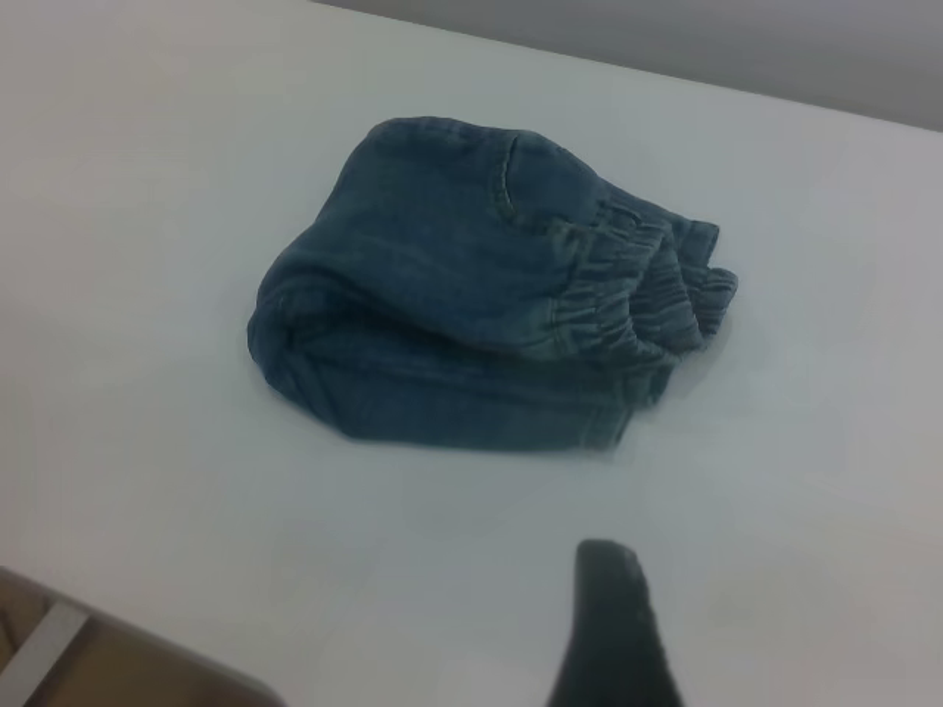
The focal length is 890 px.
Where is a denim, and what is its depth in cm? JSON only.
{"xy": [479, 295], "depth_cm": 51.0}
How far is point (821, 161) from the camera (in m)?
0.68
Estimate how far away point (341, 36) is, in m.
0.80
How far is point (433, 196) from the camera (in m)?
0.57
